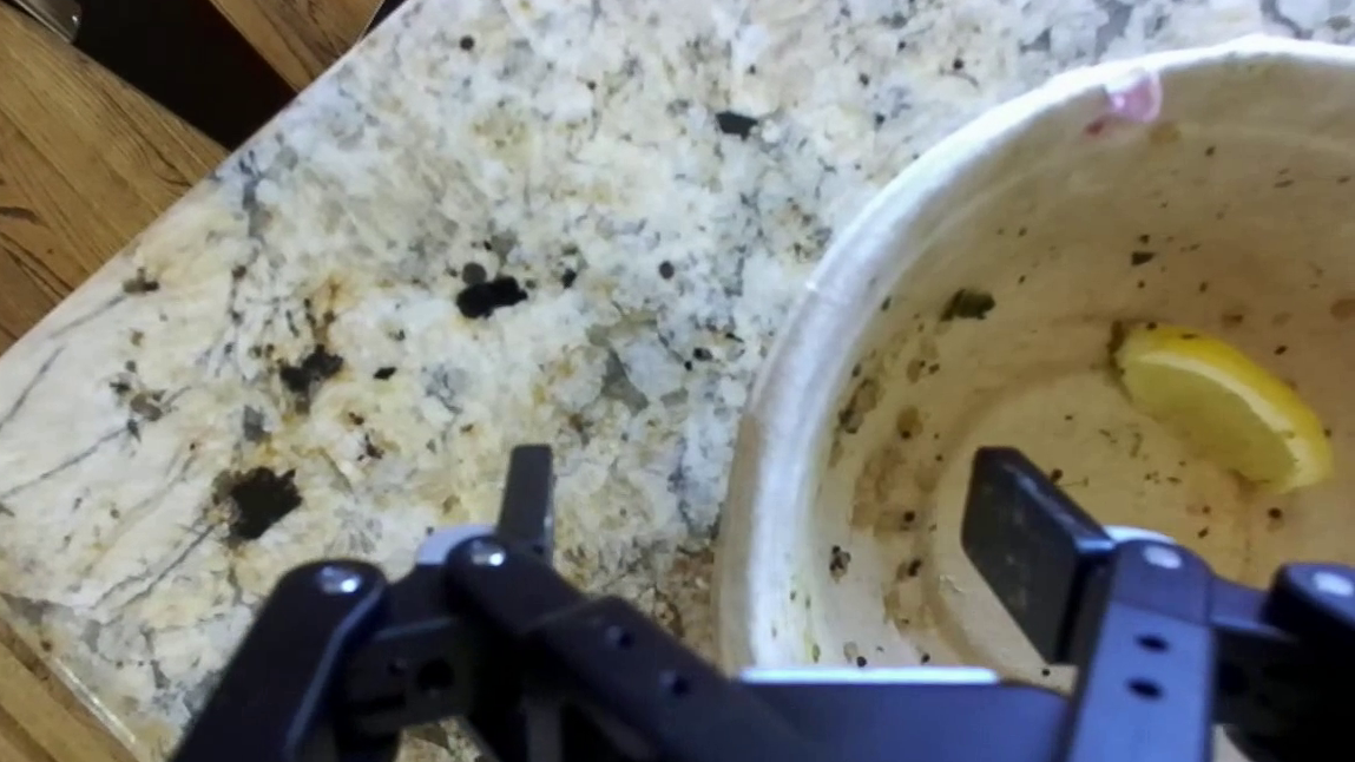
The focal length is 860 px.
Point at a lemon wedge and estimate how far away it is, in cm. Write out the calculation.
Location: (1227, 409)
Endpoints: (1191, 447), (1252, 360)
Apparent span = sqrt((1252 - 1191)^2 + (447 - 360)^2) = 106 px
Actual span ≈ 2.6 cm
Distance from the camera = focal length * actual span / apparent span = 860 * 2.6 / 106 = 21.1 cm
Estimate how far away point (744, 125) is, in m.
0.222
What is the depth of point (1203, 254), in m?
0.196
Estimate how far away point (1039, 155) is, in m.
0.165
